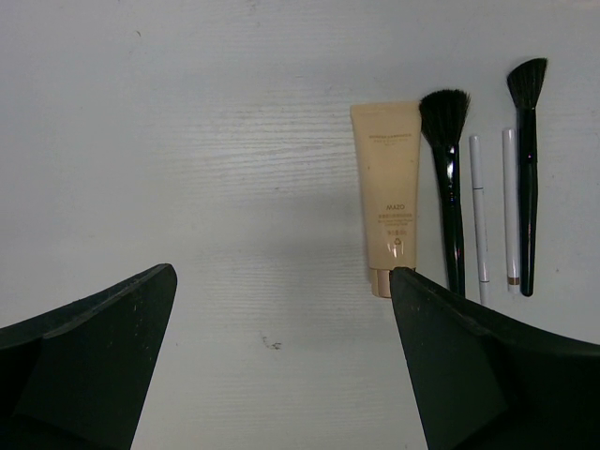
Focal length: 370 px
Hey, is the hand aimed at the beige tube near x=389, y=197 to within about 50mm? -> nope
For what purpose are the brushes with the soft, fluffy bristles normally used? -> Applying makeup
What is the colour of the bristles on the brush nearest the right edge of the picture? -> Black
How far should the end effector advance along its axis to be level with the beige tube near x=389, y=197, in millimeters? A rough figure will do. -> 103
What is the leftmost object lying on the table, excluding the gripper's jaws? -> A beige squeeze tube
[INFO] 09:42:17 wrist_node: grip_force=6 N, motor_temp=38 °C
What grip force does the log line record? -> The recorded grip force is 6 N.
